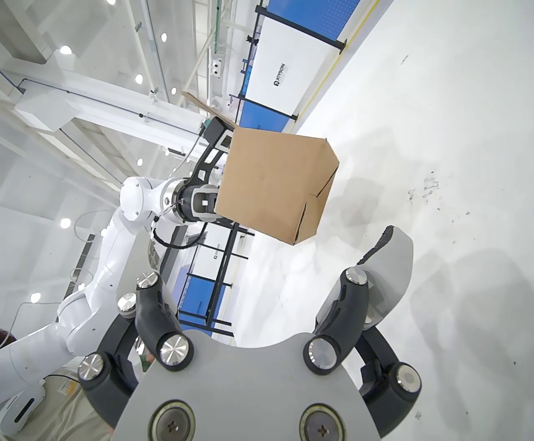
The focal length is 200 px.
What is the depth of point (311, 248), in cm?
28.5
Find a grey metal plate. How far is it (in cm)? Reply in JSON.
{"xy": [255, 394], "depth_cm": 5.0}
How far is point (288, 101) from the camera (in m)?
3.225
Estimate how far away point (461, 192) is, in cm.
11.1
